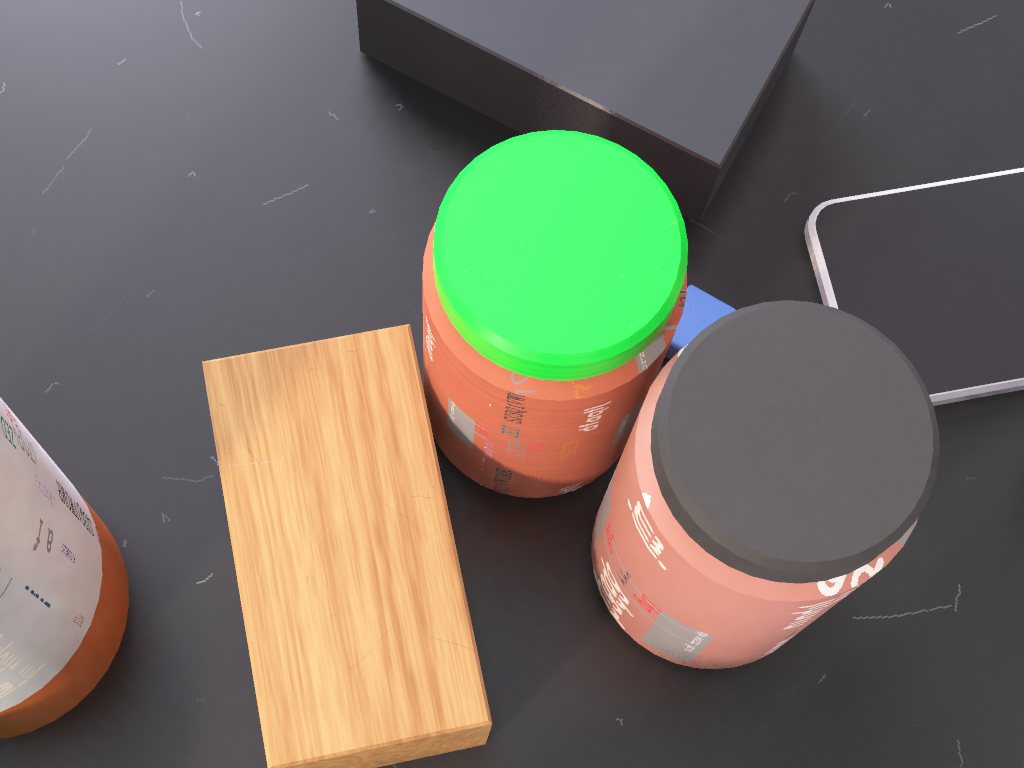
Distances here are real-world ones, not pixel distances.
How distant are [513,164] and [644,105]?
10.8 centimetres

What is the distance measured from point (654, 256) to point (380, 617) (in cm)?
11.8

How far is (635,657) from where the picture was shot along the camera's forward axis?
0.460 metres

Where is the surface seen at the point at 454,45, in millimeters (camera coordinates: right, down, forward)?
(-17, -103, 483)

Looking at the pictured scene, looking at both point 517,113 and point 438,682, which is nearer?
point 438,682

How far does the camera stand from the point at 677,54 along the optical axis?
47.8 cm

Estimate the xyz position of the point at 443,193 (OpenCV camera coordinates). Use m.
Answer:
(-0.022, -0.060, 0.504)

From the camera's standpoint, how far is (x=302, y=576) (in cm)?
41.0

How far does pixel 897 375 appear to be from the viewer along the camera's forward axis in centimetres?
35.3

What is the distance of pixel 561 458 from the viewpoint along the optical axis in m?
0.429

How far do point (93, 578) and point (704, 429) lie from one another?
0.168 m

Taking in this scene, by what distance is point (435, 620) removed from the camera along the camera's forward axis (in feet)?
1.337

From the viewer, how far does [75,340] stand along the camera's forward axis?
48.2 centimetres

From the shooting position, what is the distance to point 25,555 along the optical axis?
13.64 inches

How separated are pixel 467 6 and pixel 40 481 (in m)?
0.205

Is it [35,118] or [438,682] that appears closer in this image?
[438,682]

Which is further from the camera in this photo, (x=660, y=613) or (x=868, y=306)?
(x=868, y=306)
